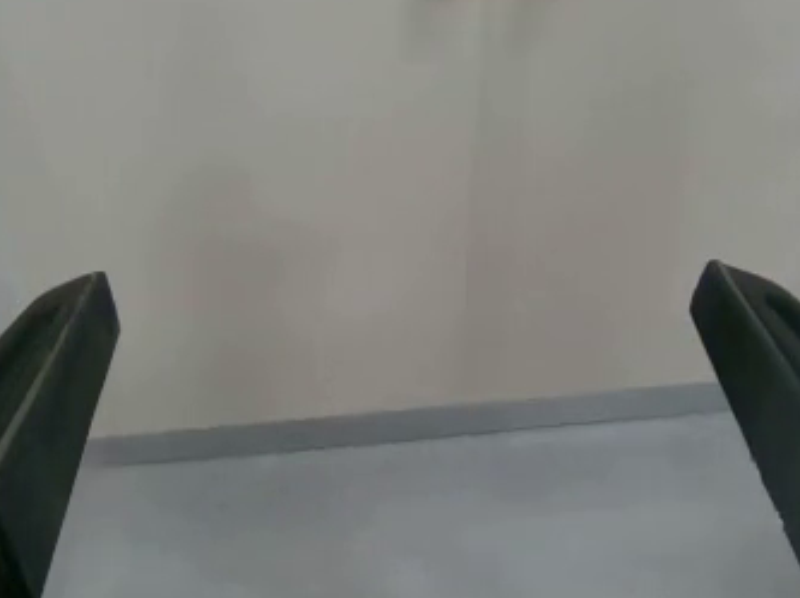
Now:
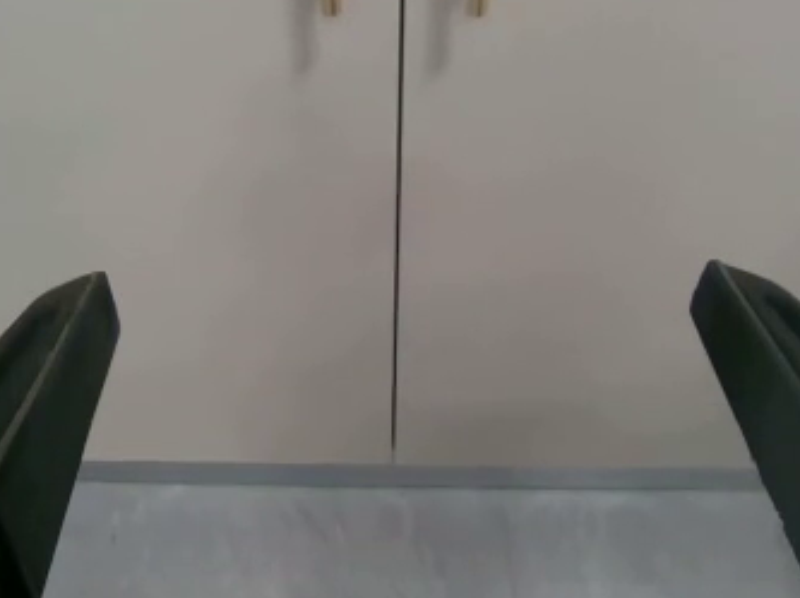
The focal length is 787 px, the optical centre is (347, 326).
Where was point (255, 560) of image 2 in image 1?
[359, 508]
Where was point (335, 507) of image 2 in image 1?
[418, 458]
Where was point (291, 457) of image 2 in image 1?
[391, 406]
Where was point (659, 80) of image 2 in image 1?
[705, 41]
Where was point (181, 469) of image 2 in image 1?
[276, 439]
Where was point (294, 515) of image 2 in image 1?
[383, 468]
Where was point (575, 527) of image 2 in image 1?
[627, 451]
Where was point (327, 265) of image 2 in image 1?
[439, 218]
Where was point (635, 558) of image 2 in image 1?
[683, 470]
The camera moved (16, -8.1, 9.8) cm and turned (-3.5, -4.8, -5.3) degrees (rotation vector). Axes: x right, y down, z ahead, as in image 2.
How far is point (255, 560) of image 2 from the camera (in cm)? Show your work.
Same point in image 1: (359, 508)
Lens distortion: small
Corrected for the turn = (359, 508) rotated by (3.5, 4.8, 5.3) degrees = (410, 462)
Parallax in x = 410 - 255 = 155 px
Pixels from centre = 410 - 347 = 63 px
Depth = (focal length · move right - pixels from centre · move ahead) / parallax = (787 · 16 - 63 · 9.8) / 155 = (12592 - 617.4) / 155 = 11974.6 / 155 = 77.3 cm
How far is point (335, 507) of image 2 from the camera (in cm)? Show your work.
Same point in image 1: (418, 458)
Lens distortion: small
Corrected for the turn = (418, 458) rotated by (3.5, 4.8, 5.3) degrees = (474, 419)
Parallax in x = 474 - 335 = 139 px
Pixels from centre = 474 - 347 = 127 px
Depth = (focal length · move right - pixels from centre · move ahead) / parallax = (787 · 16 - 127 · 9.8) / 139 = (12592 - 1244.6) / 139 = 11347.4 / 139 = 81.6 cm
